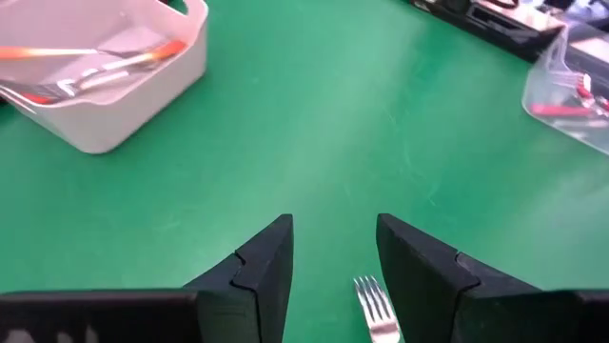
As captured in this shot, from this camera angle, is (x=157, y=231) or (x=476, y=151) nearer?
(x=157, y=231)

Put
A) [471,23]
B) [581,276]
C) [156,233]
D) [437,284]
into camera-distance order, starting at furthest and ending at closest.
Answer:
[471,23] → [581,276] → [156,233] → [437,284]

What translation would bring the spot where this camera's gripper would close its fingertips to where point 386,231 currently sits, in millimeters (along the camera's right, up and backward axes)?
(14, 2, 16)

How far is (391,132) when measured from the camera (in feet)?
1.284

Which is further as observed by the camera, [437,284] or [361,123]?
[361,123]

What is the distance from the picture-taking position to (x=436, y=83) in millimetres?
451

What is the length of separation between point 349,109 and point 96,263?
0.317 m

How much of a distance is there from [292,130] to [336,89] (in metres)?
0.094

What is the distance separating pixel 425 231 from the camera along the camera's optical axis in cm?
33.2

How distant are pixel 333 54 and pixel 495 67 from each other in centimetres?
27.1

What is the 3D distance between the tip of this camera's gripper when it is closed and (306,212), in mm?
212

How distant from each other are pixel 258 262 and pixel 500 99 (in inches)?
20.05

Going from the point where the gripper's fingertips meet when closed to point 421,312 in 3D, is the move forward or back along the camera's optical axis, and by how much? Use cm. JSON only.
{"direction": "back", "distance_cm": 3.5}

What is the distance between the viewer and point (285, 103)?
38.7 cm

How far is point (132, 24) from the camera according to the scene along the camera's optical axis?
399 mm

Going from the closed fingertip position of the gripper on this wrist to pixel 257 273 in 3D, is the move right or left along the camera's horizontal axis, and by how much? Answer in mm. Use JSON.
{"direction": "left", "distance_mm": 21}

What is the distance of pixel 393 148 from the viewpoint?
0.380 meters

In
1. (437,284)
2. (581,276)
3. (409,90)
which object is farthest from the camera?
(409,90)

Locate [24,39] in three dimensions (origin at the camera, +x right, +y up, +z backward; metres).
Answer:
(-0.283, 0.134, -0.305)

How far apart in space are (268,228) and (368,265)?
0.768ft

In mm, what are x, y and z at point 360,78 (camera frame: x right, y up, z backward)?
(73, 133, -430)

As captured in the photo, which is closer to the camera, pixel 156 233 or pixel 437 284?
pixel 437 284

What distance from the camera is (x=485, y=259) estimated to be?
0.327 m

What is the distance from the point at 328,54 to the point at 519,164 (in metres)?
0.297

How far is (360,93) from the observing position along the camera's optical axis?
415 mm

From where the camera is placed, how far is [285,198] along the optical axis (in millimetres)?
324

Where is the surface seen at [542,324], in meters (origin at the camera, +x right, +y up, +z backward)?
(0.032, -0.020, -0.041)
